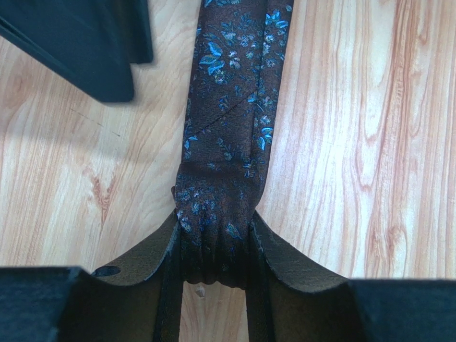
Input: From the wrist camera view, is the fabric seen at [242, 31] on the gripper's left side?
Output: No.
